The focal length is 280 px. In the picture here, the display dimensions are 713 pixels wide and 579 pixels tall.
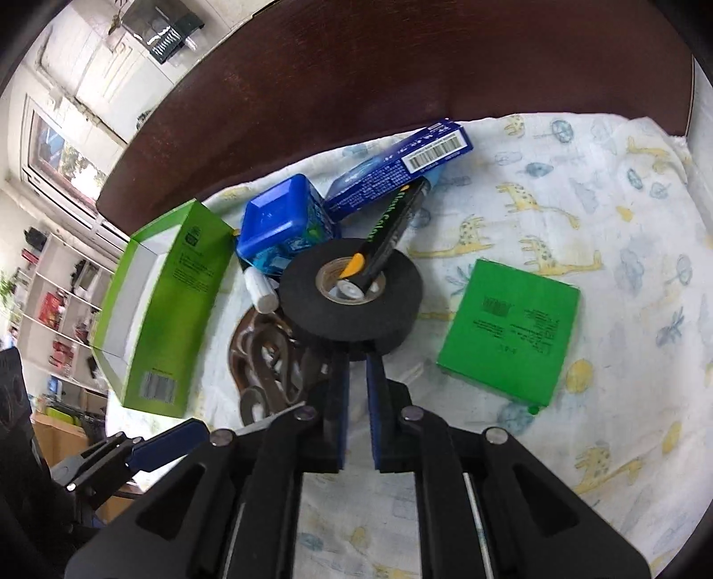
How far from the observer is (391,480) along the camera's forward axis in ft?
0.391

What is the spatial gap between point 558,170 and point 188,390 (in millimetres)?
364

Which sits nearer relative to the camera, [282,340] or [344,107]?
[282,340]

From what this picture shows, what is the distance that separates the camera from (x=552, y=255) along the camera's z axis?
0.130 m

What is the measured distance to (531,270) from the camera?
13.3 cm

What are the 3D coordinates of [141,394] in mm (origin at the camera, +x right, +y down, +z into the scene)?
(-187, 88, 168)

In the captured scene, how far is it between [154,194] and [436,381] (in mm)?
408

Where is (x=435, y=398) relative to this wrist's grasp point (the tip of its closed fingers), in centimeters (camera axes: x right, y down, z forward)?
(3.8, 1.9, 0.1)

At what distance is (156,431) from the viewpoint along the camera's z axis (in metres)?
0.215

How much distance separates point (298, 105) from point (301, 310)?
6.65 inches

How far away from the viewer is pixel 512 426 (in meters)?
0.107

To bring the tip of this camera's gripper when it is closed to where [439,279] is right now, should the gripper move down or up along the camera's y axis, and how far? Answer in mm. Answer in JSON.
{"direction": "up", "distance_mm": 44}

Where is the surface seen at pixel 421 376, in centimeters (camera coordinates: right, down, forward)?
(3.3, 4.5, 13.8)

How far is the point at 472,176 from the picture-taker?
176 millimetres

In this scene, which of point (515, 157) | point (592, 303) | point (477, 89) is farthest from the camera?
point (515, 157)

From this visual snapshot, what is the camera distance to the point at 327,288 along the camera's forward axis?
13.6 centimetres

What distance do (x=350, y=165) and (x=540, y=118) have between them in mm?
164

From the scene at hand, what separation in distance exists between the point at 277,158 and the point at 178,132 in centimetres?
11.6

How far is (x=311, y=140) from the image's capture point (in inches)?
8.39

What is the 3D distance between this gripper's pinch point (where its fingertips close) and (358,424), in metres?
0.039

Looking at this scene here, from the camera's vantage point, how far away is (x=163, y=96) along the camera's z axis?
157mm

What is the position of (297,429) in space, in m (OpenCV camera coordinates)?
(-0.018, 0.040, 0.071)

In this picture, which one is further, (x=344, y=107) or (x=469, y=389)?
(x=344, y=107)

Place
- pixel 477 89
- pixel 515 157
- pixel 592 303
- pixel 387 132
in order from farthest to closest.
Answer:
pixel 387 132 → pixel 515 157 → pixel 477 89 → pixel 592 303

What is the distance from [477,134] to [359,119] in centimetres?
9.4

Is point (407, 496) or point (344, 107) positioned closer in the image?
point (407, 496)

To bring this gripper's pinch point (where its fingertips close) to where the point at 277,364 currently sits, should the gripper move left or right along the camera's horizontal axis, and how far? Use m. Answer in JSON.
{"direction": "left", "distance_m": 0.047}
